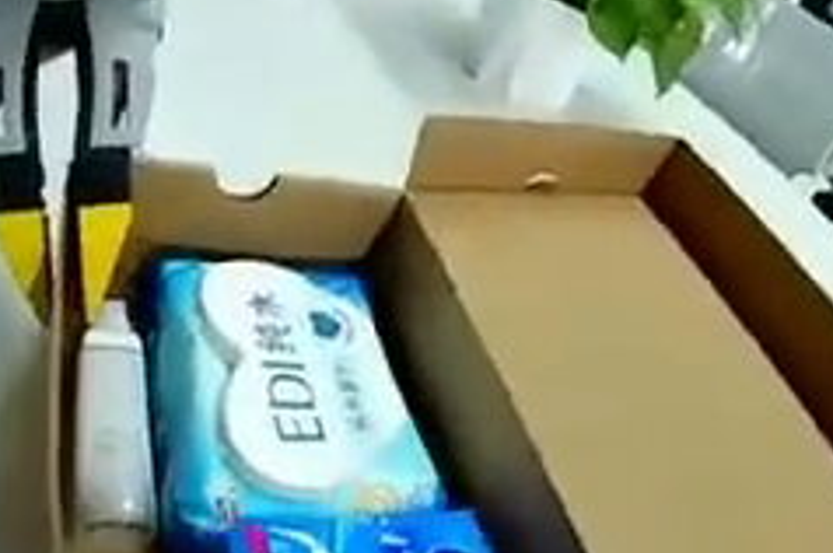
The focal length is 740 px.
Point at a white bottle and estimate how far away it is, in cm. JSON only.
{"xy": [113, 463], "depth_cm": 24.4}
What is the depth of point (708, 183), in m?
0.368
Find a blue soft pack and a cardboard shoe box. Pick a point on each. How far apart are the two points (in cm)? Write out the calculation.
Blue soft pack: at (278, 404), depth ≈ 25.8 cm
Cardboard shoe box: at (673, 439), depth ≈ 26.9 cm
Gap across the image ≈ 14.9 cm
Depth gap = 26.9 − 25.8 = 1.1 cm
Distance = √(gap across the image² + depth gap²) = √(14.9² + 1.1²) = 14.9 cm
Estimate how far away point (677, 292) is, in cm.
34.0
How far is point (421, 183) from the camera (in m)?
0.351
